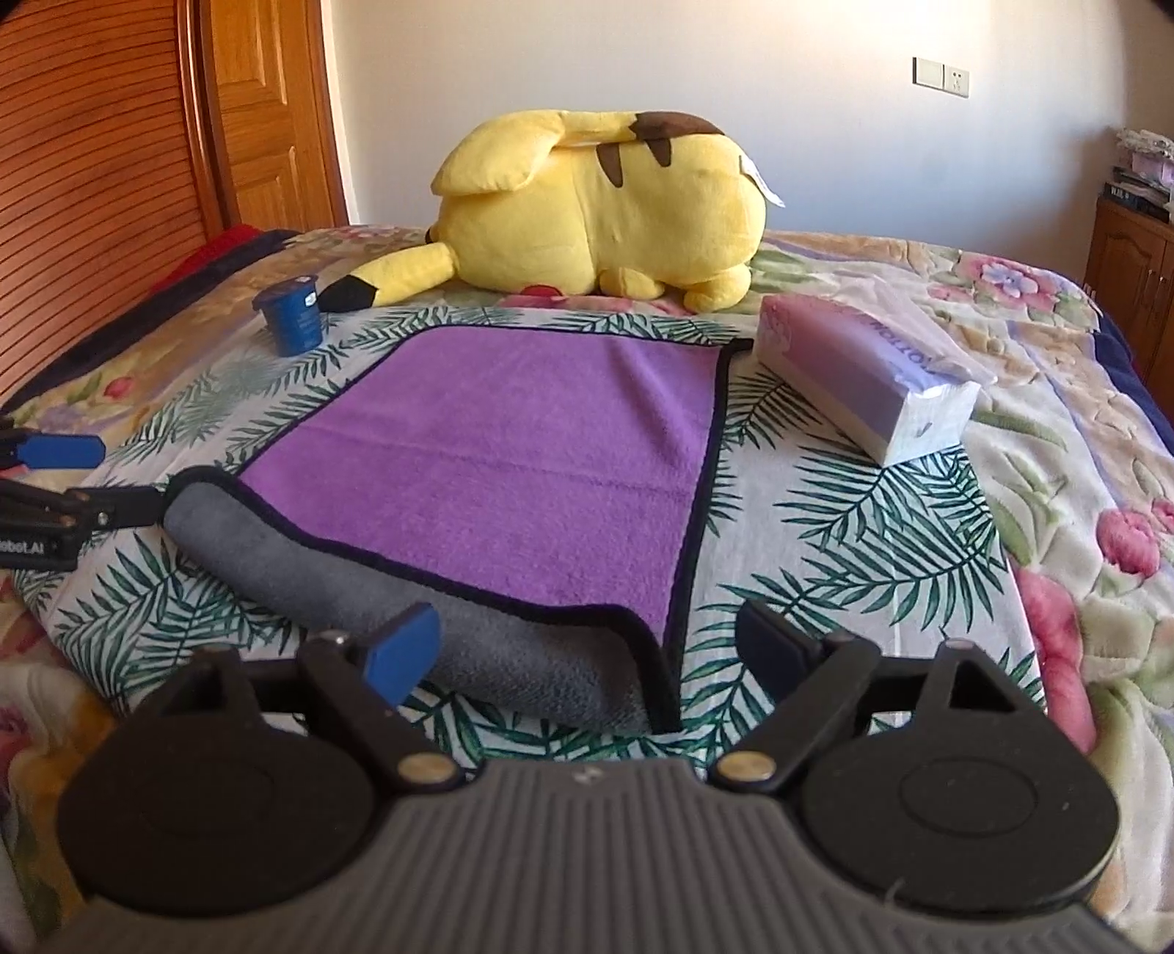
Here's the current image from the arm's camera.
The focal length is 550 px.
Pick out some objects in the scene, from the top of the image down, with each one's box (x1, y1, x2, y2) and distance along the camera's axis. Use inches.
- wooden door: [205, 0, 346, 230], 48.9 in
- yellow plush toy: [320, 110, 781, 312], 20.3 in
- blue plastic cup: [252, 276, 323, 357], 17.1 in
- tissue pack: [755, 294, 980, 466], 11.0 in
- purple and gray towel: [165, 326, 748, 733], 11.2 in

